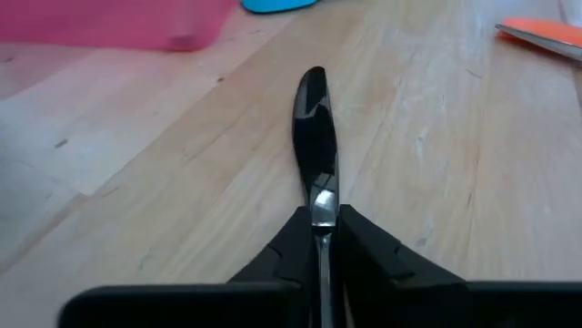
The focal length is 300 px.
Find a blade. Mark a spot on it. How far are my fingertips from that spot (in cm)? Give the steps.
Where the fingertips would meet: pixel (320, 218), depth ~ 11.0 cm
Blade: pixel (314, 130), depth ~ 12.4 cm
Forward = object depth - fingertip depth = 12.4 - 11.0 = 1.4 cm
Right of the fingertips ~ -0.1 cm
Down from the fingertips ~ -3.4 cm
Straight-line distance = sqrt(forward**2 + right**2 + down**2) = sqrt(1.4**2 + (-0.1)**2 + (-3.4)**2) = 3.7 cm
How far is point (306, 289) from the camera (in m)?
0.067
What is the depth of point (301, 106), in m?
0.133
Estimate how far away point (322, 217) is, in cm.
9.9
